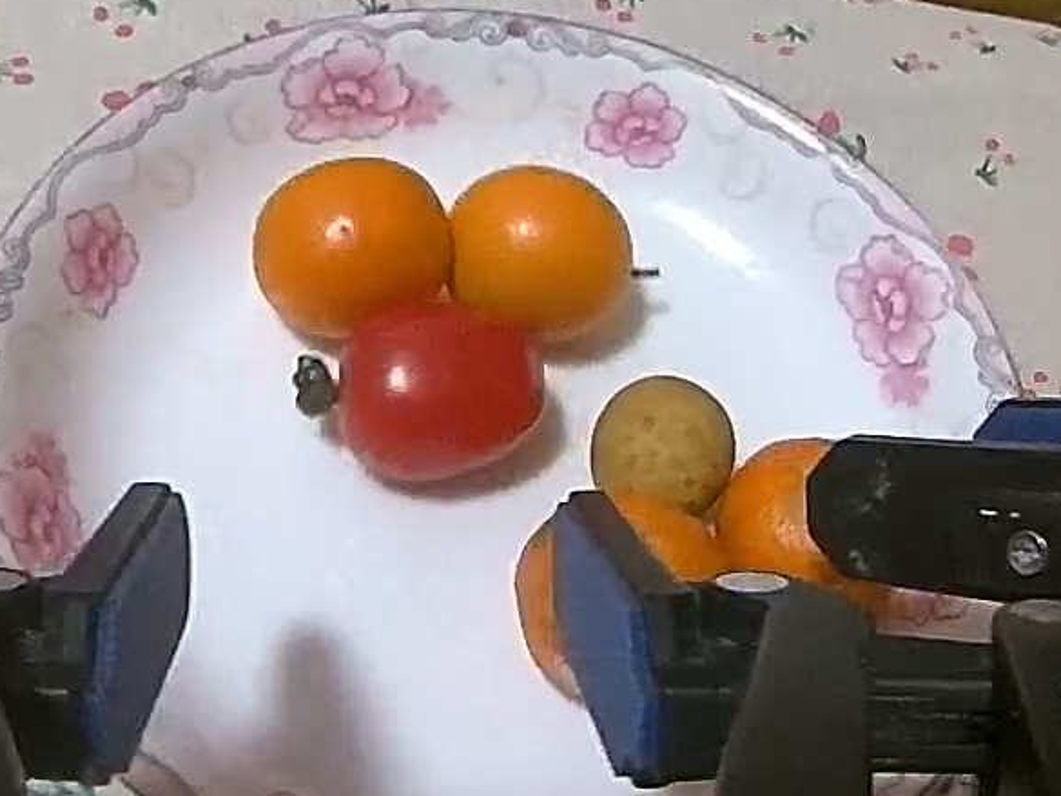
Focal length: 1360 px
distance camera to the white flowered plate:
0.203 meters.
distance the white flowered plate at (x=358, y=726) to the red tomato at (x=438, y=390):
0.057 meters.
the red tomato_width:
0.036 meters.
